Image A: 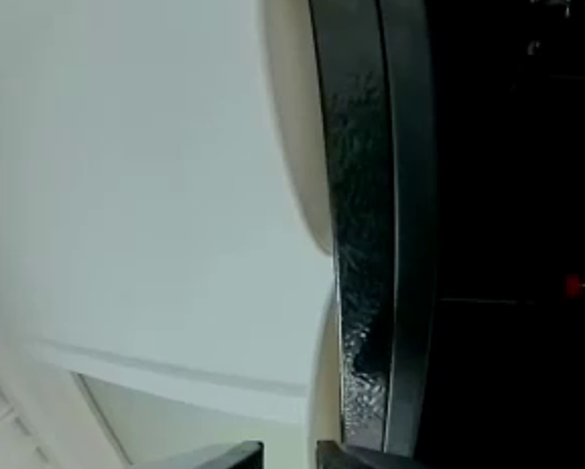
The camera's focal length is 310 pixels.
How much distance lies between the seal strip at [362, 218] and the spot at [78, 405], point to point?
It comes to 1.835 m.
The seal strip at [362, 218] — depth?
The camera is 0.095 m from the seal strip at [362, 218].
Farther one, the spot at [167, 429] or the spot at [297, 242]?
That's the spot at [167, 429].
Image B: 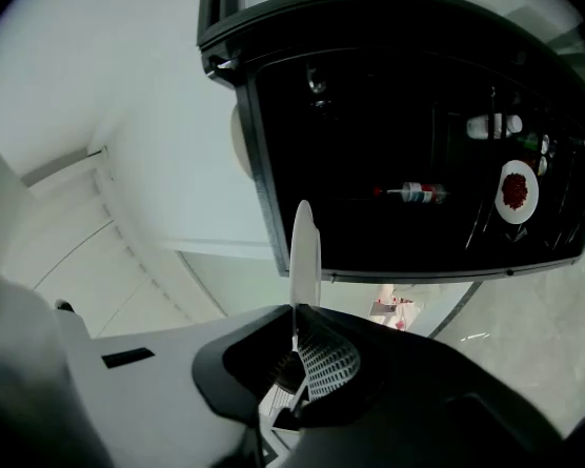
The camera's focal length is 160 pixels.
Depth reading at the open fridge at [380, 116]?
Looks like 0.328 m.
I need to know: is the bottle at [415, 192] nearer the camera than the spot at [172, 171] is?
Yes
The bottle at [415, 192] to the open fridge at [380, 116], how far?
~0.230 m
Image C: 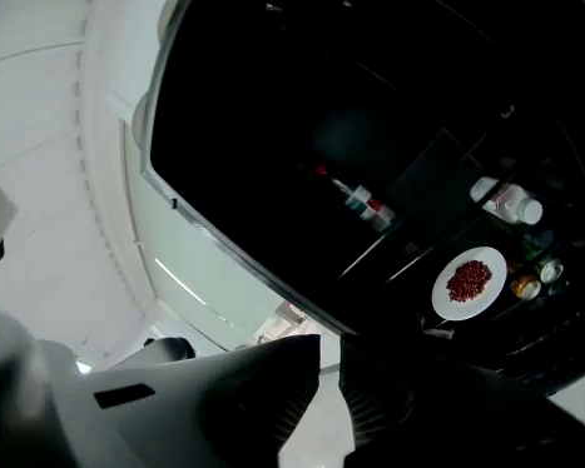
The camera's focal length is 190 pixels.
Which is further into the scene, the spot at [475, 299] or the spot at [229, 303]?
That would be the spot at [229, 303].
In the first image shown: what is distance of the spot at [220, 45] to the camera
The spot at [220, 45] sits about 0.448 m away.
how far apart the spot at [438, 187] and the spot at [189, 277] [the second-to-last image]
Close to 2.165 m.
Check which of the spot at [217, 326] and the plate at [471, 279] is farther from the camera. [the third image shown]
The more distant is the spot at [217, 326].
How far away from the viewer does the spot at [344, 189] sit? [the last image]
That's 0.405 m.
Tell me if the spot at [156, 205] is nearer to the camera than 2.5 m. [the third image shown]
Yes
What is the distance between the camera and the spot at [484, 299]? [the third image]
Maybe 0.186 m.
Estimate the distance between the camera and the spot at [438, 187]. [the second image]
It's roughly 0.348 m from the lens.
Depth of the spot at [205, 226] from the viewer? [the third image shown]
It's 0.263 m away.
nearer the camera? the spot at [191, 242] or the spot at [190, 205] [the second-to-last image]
The spot at [190, 205], it seems.
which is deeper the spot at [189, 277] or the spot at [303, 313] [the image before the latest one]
The farther one is the spot at [189, 277].
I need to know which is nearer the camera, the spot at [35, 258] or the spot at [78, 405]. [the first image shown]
The spot at [35, 258] is the nearer one.
